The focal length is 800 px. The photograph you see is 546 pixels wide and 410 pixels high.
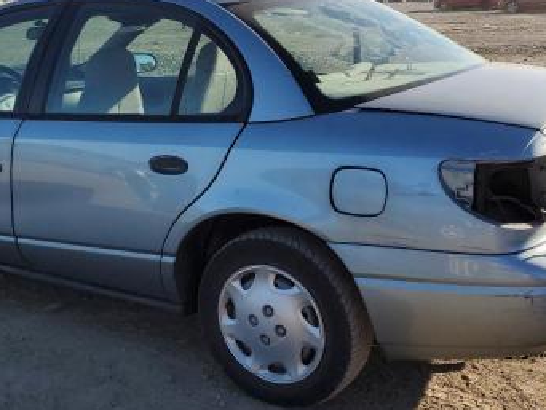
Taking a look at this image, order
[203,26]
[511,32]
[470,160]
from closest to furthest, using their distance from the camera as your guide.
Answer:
[470,160], [203,26], [511,32]

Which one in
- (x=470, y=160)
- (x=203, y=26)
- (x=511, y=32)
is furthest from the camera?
(x=511, y=32)

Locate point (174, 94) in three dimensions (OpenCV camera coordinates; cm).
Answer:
(-41, -46, 334)

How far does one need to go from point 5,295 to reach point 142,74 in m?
1.50

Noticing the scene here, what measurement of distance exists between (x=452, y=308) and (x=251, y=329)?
2.68 feet

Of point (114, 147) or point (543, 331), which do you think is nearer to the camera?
point (543, 331)

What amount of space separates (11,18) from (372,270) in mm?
2262

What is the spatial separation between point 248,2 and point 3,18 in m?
1.32

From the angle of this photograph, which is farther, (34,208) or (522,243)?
(34,208)

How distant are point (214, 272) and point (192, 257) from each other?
0.21 metres

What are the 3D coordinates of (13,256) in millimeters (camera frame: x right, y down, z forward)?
(-1273, 251, 3835)

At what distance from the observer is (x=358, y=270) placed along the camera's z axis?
2.86m

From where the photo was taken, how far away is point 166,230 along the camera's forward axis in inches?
129

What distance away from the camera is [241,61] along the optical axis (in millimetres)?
3153

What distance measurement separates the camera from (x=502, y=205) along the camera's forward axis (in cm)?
274

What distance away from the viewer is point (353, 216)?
9.27 feet

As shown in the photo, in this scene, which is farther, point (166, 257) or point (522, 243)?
point (166, 257)

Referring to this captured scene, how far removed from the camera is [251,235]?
121 inches

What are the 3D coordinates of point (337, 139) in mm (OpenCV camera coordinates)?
(226, -232, 2862)

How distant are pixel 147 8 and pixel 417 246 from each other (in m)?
1.66

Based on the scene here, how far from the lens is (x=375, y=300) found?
287 centimetres

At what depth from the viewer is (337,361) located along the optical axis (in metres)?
3.00

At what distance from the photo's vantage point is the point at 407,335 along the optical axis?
2.89 m
